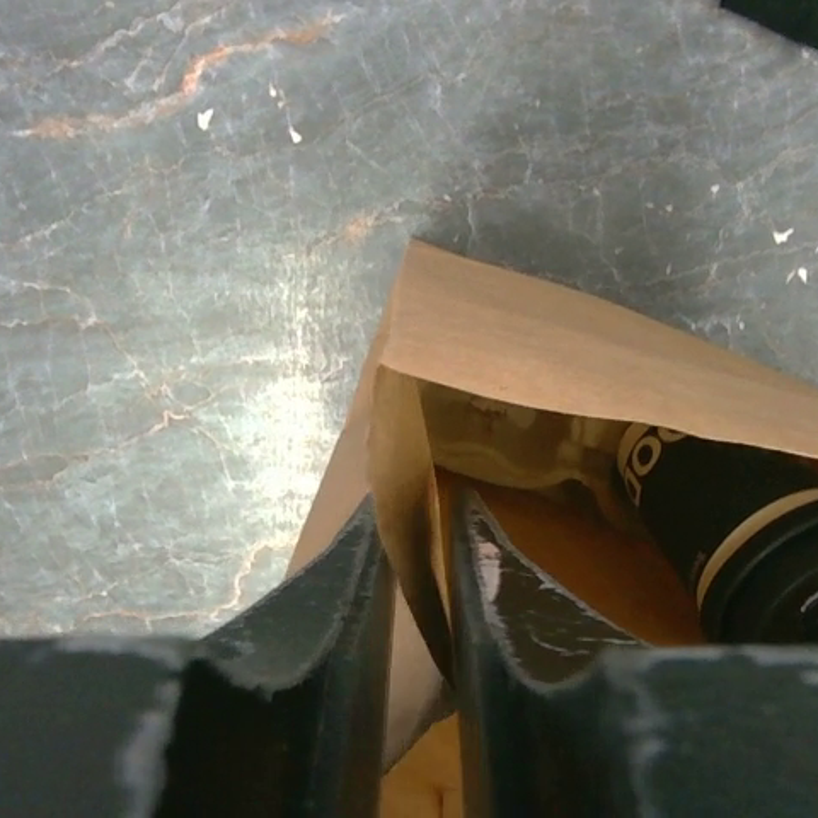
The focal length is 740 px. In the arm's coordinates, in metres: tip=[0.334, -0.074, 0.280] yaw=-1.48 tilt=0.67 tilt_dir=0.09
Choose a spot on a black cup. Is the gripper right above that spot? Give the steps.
Black cup: pixel (781, 546)
Where the gripper would land: (423, 344)
Offset right in the picture ≈ 0.143 m
Offset up in the picture ≈ -0.064 m
Picture right, in the arm's axes = (cos(yaw), sin(yaw)) = (cos(-1.48), sin(-1.48)) = (0.091, -0.996)
Picture up, in the arm's axes = (-sin(yaw), cos(yaw)) = (0.996, 0.091)
Move = offset right * picture right + offset up * picture up = 0.143 * (0.091, -0.996) + (-0.064) * (0.996, 0.091) = (-0.051, -0.148) m
Target = tip + move = (0.334, -0.074) + (-0.051, -0.148) = (0.283, -0.222) m
Distance to move = sqrt((-0.051)^2 + (-0.148)^2) = 0.157 m
Lined up (within 0.02 m)? 0.157 >= 0.02, so no
